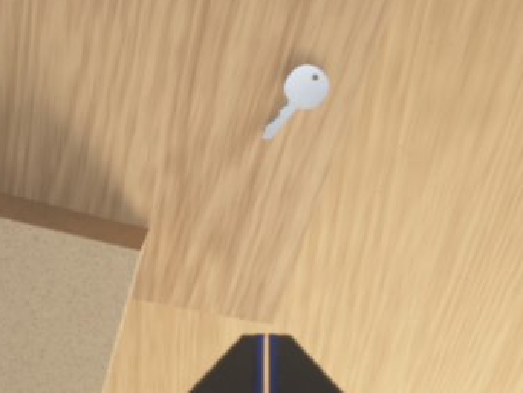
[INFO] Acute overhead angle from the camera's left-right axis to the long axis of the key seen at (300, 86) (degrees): 51
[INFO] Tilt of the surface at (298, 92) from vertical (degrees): 90
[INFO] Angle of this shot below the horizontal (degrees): 62
